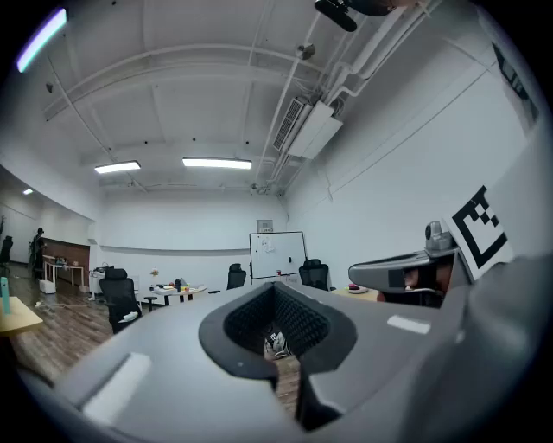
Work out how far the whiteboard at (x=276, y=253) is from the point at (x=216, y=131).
2.73 m.

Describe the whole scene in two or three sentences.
The view is of a large room with white walls, a wood-look floor and a high ceiling with exposed pipes and strip lights. Black office chairs and tables stand toward the back, near a whiteboard. Grey gripper parts with a black-edged opening fill the foreground, and a black-and-white square marker is on the right.

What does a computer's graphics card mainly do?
Renders images for the display

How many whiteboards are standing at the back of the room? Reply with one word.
One

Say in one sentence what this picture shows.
A wide-angle view from a gripper looks out over a white-walled office with desks, black chairs and a board on a stand.

